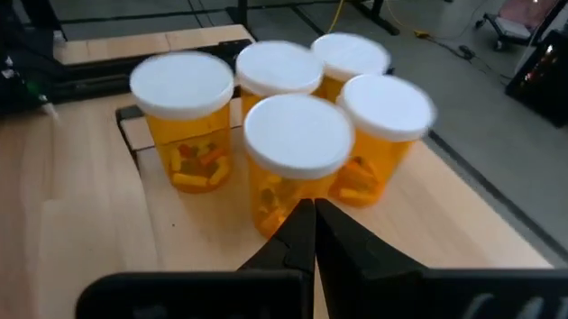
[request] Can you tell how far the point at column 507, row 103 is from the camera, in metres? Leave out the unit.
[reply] 2.072
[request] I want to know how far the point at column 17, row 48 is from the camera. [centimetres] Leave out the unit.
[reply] 39.6
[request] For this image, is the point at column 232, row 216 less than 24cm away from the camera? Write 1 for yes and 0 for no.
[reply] 1
